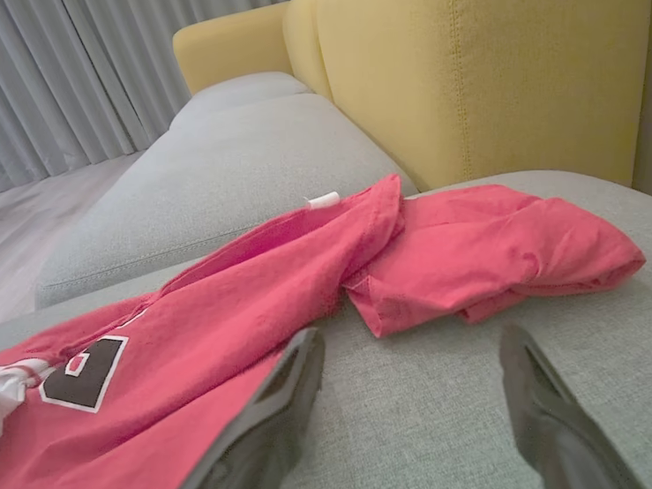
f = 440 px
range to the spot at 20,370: 26.4 cm
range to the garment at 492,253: 22.1 cm
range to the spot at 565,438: 6.5 cm
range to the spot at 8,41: 321.5 cm
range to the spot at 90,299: 43.2 cm
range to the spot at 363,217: 27.1 cm
